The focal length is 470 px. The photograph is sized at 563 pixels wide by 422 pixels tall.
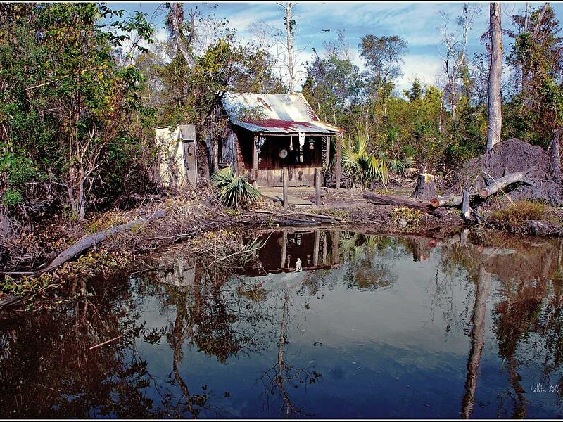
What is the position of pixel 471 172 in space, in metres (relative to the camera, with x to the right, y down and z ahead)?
(6.00, -1.21, 14.85)

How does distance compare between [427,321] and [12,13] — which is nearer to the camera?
[427,321]

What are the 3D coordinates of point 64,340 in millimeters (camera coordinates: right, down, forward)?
(-2720, 1619, 5995)

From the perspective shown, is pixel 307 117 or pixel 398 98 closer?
pixel 307 117

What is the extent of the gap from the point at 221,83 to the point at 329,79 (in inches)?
574

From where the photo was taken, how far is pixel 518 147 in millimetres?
14543

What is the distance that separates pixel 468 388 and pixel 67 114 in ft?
29.1

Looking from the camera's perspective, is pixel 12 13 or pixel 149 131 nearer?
pixel 12 13

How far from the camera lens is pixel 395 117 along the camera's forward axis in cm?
2449

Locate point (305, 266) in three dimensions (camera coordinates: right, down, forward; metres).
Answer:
(0.47, 1.11, 9.38)

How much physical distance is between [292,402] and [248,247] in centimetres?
582

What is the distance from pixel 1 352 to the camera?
567 centimetres

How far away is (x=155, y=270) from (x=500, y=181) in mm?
10093

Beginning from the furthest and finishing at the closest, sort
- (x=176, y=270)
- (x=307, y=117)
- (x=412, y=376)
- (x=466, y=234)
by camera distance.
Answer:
(x=307, y=117) > (x=466, y=234) > (x=176, y=270) > (x=412, y=376)

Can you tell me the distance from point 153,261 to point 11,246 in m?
2.44

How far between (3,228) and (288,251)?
550cm

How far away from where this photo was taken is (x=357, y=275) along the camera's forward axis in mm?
8812

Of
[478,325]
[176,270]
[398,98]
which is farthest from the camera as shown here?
[398,98]

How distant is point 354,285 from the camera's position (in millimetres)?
8221

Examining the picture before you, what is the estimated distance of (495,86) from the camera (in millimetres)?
17872

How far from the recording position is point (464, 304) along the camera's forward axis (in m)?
7.20

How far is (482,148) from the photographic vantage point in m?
18.7

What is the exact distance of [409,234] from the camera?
1210 centimetres
